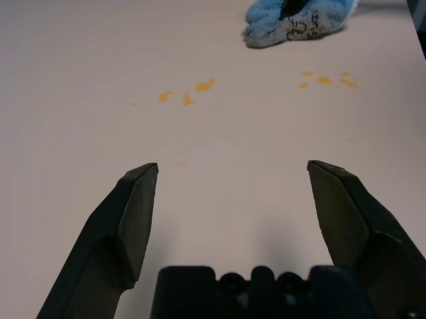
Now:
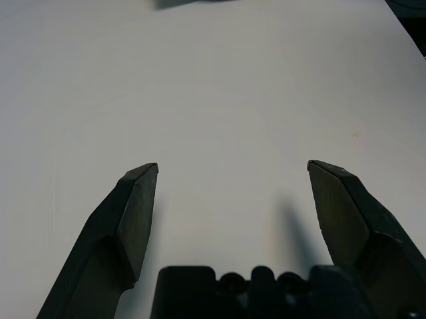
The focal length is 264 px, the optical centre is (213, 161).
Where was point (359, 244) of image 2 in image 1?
on the gripper
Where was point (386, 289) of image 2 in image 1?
on the gripper
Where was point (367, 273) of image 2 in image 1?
on the gripper
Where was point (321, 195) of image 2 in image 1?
on the gripper
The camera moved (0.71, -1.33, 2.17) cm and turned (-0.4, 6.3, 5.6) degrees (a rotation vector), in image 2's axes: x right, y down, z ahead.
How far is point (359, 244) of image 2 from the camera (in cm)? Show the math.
Match in image 1: it moves with the camera, so can't triangulate
Depth ≈ 8.8 cm
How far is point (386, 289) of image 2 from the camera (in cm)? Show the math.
Match in image 1: it moves with the camera, so can't triangulate
Depth ≈ 8.0 cm
